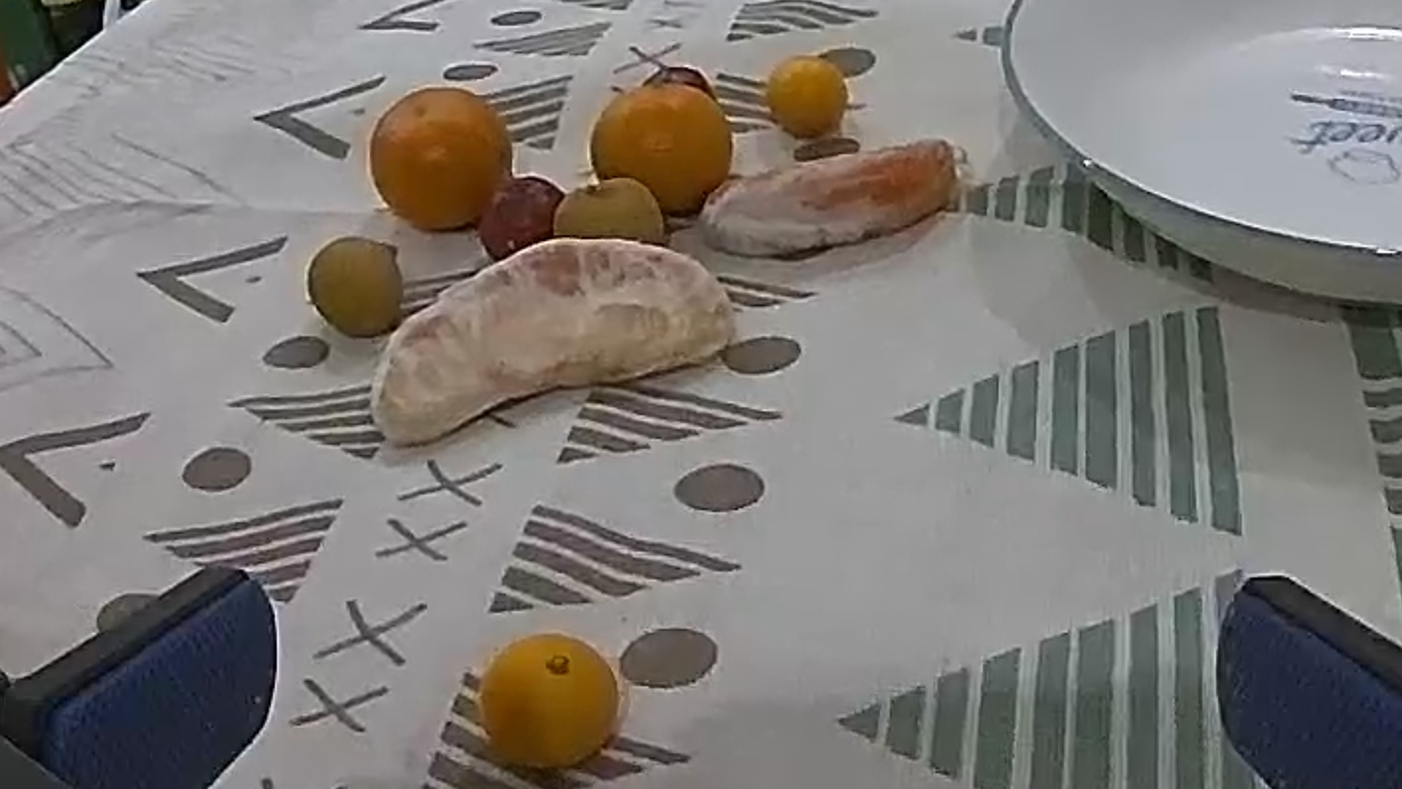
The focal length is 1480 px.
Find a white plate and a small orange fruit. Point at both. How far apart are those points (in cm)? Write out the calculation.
White plate: pixel (1349, 97), depth ≈ 40.1 cm
Small orange fruit: pixel (438, 151), depth ≈ 40.7 cm
Difference in the image plane ≈ 26.1 cm
Depth difference = 40.7 - 40.1 = 0.6 cm
Total distance = sqrt(difference in the image plane^2 + depth difference^2) = sqrt(26.1^2 + 0.6^2) = 26.1 cm
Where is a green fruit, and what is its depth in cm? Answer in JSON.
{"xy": [350, 285], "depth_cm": 37.8}
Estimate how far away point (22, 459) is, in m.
0.353
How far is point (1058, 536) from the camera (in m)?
0.285
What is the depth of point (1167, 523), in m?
0.284
